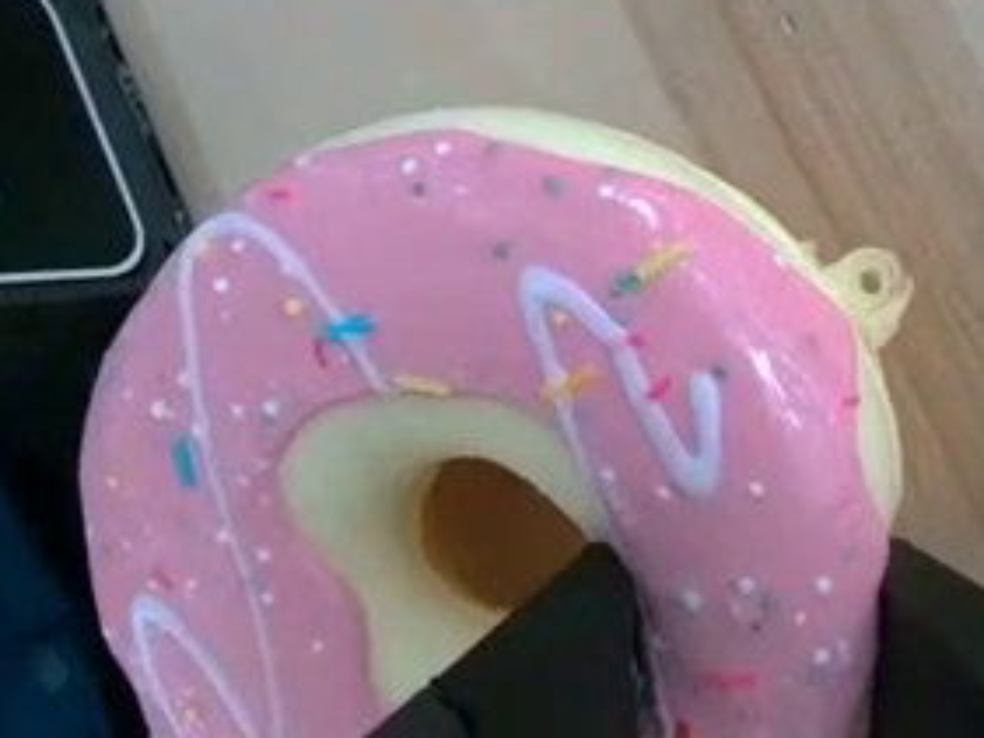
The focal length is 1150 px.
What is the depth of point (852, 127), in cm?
11.2
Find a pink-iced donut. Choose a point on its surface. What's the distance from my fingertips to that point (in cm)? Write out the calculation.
Where the fingertips would meet: pixel (772, 602), depth ≈ 10.9 cm
Pink-iced donut: pixel (492, 292), depth ≈ 9.7 cm
Forward = object depth - fingertip depth = 9.7 - 10.9 = -1.2 cm
Right of the fingertips ≈ -2.5 cm
Down from the fingertips ≈ -2.8 cm
Total distance = √(forward² + right² + down²) = √((-1.2)² + (-2.5)² + (-2.8)²) = 3.9 cm
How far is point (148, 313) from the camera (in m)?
0.108
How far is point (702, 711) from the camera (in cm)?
9.8
